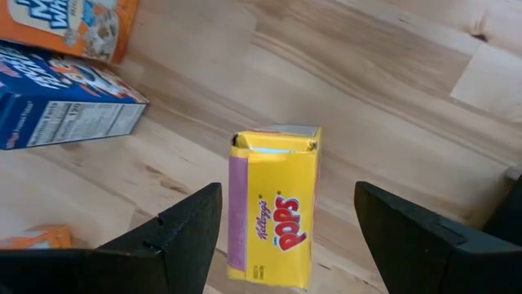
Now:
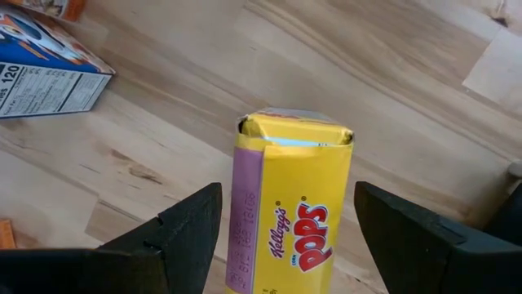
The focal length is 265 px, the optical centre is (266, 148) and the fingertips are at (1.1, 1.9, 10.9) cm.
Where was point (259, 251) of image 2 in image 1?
[249, 234]
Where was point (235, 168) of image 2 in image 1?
[229, 172]
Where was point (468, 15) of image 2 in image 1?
[449, 35]
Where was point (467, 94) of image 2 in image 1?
[456, 104]
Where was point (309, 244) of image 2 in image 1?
[286, 229]
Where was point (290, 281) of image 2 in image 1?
[274, 258]
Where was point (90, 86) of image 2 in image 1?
[129, 114]
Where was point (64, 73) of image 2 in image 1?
[110, 106]
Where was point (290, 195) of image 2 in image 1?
[269, 190]
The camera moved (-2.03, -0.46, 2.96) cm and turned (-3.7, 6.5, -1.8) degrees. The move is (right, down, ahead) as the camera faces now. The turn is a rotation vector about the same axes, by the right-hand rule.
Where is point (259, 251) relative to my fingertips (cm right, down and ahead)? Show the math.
In image 1: (249, 234)
Lens distortion: small
With the camera's turn undone = (249, 234) rotated by (3.7, -6.5, 1.8) degrees = (217, 215)
Shift in x = 217 - 259 = -42 px
Pixels from centre = 217 - 266 = -49 px
Depth = (focal length * move right - pixels from centre * move ahead) / shift = (265 * (-2.03) - (-49) * 2.96) / (-42) = (-537.95 - (-145.04)) / (-42) = -392.91 / (-42) = 9.4 cm
Right of the camera = (x - centre x) * depth / focal length = (259 - 266) * 9.4 / 265 = -0.2 cm
Down from the camera = (y - centre y) * depth / focal length = (251 - 148) * 9.4 / 265 = 3.7 cm
From the fingertips = (right, down, depth) - fingertips = (-0.2, 3.7, 9.4) - (1.1, 1.9, 10.9) = (-1.3, 1.8, -1.5) cm
Between the fingers? maybe
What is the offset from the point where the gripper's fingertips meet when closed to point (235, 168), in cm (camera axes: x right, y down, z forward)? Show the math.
In image 1: (229, 172)
Lens distortion: small
With the camera's turn undone = (229, 172) rotated by (3.7, -6.5, 1.8) degrees = (197, 153)
Shift in x = 197 - 235 = -38 px
Pixels from centre = 197 - 266 = -69 px
Depth = (focal length * move right - pixels from centre * move ahead) / shift = (265 * (-2.03) - (-69) * 2.96) / (-38) = (-537.95 - (-204.24)) / (-38) = -333.71 / (-38) = 8.8 cm
Right of the camera = (x - centre x) * depth / focal length = (235 - 266) * 8.8 / 265 = -1.0 cm
Down from the camera = (y - centre y) * depth / focal length = (168 - 148) * 8.8 / 265 = 0.7 cm
From the fingertips = (right, down, depth) - fingertips = (-1.0, 0.7, 8.8) - (1.1, 1.9, 10.9) = (-2.1, -1.2, -2.1) cm
Between the fingers? no
